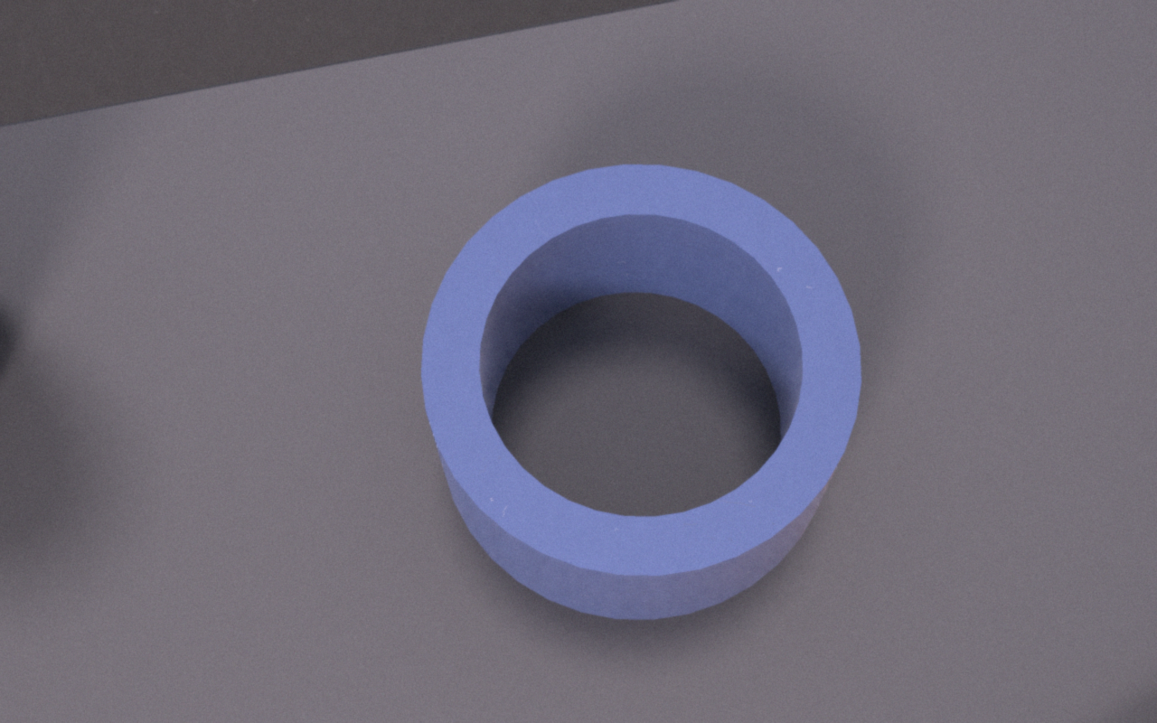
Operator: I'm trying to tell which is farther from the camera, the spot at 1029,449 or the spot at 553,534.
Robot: That's the spot at 1029,449.
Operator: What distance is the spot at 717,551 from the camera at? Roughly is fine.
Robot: I'd say 14 inches.
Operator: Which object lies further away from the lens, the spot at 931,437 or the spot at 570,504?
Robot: My answer is the spot at 931,437.
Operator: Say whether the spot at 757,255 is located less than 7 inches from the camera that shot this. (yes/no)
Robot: No.
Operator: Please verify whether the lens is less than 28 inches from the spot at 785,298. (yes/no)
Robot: Yes.
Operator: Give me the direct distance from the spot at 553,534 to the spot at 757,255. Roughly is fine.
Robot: 3 inches
